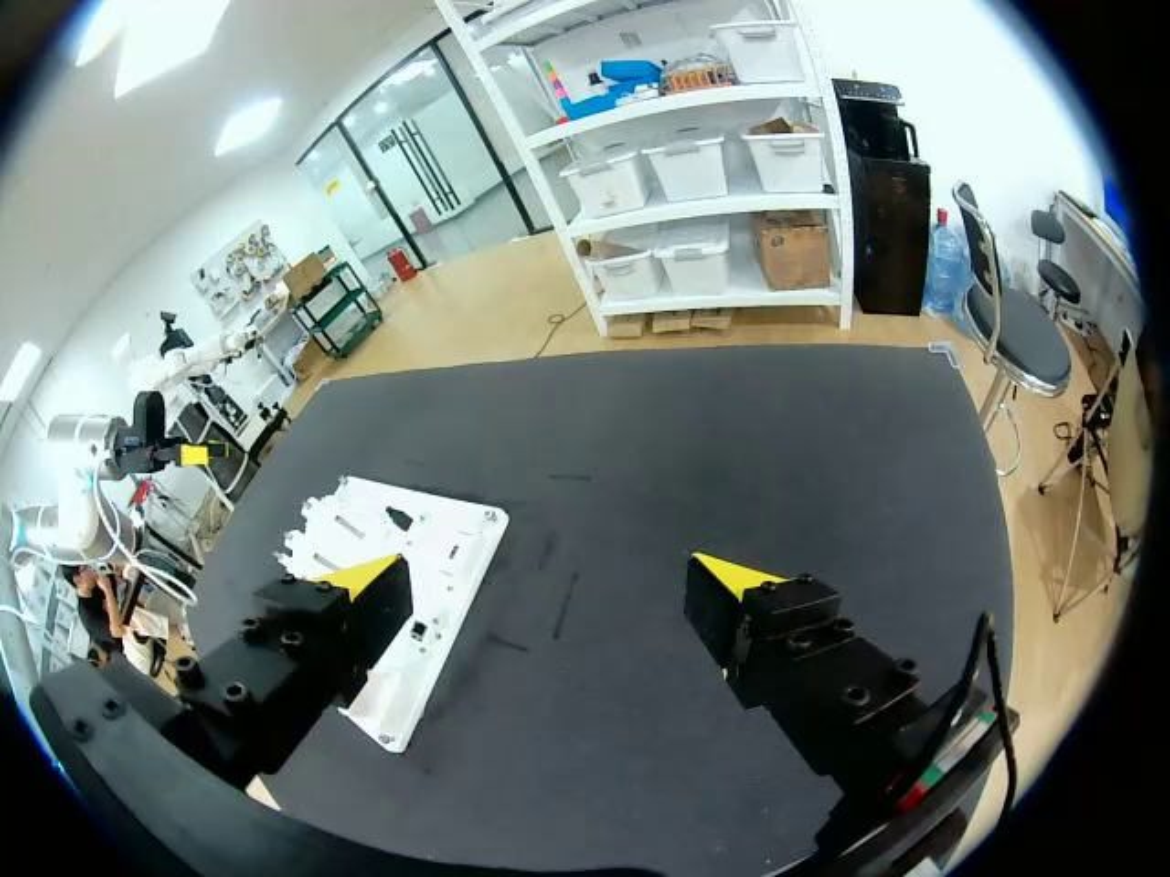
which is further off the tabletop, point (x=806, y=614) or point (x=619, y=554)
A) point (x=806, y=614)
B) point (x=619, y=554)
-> A
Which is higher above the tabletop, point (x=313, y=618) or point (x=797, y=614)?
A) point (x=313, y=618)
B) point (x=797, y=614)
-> A
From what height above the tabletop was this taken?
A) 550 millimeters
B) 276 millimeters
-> B
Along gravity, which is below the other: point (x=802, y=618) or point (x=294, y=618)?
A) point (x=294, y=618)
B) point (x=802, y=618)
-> B
